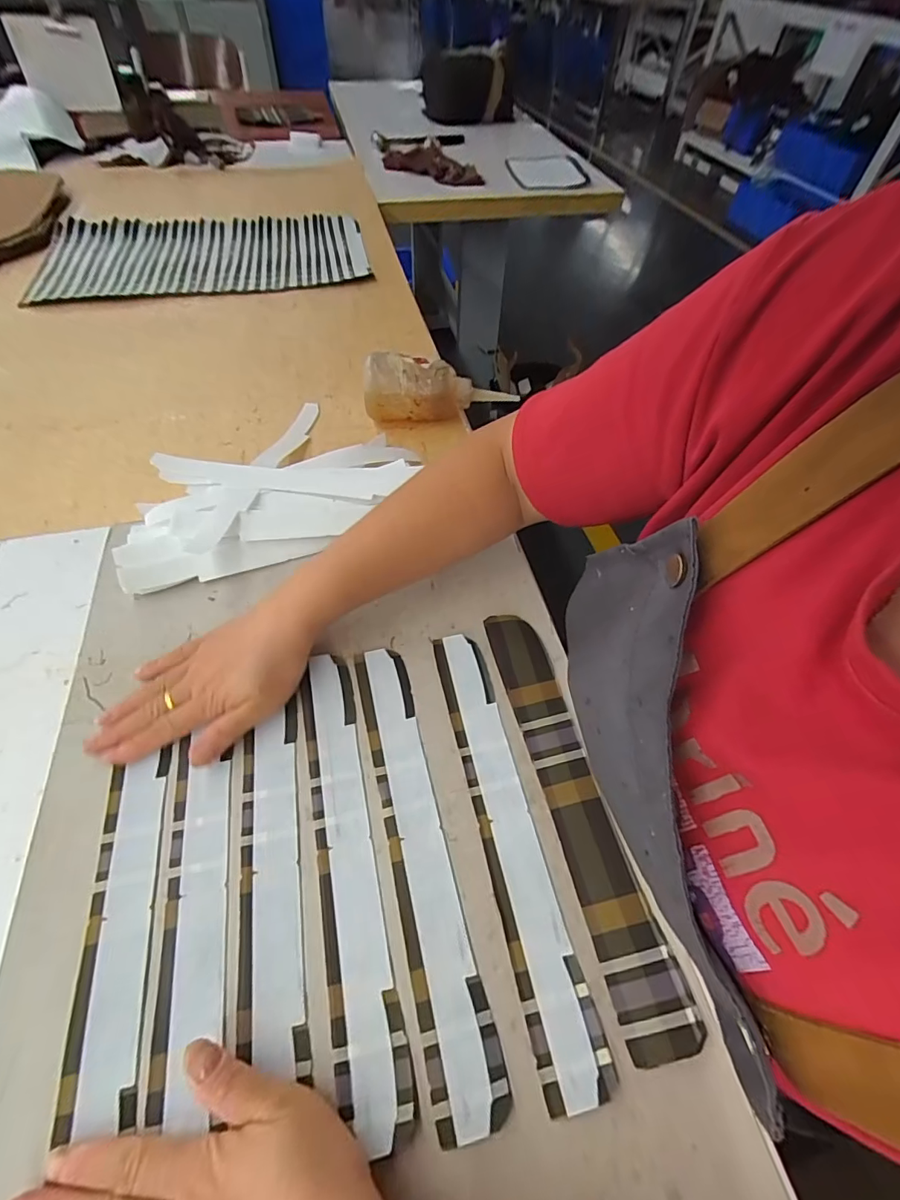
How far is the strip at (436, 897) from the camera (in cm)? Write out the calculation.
Edges: (388, 653), (483, 1138)
Actual span ≈ 30.7 cm
Span in pixels = √((483 - 388)² + (1138 - 653)²) = 494 px
Focal length ≈ 470 px
Depth = focal length × actual span / span in pixels = 470 × 30.7 / 494 = 29.2 cm
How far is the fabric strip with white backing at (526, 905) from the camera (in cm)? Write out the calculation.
Edges: (461, 634), (593, 1108)
Actual span ≈ 31.1 cm
Span in pixels = √((593 - 461)² + (1108 - 634)²) = 492 px
Depth = focal length × actual span / span in pixels = 470 × 31.1 / 492 = 29.7 cm
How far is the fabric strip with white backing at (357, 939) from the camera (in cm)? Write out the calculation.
Edges: (334, 662), (382, 1157)
Actual span ≈ 30.4 cm
Span in pixels = √((382 - 334)² + (1157 - 662)²) = 497 px
Depth = focal length × actual span / span in pixels = 470 × 30.4 / 497 = 28.7 cm
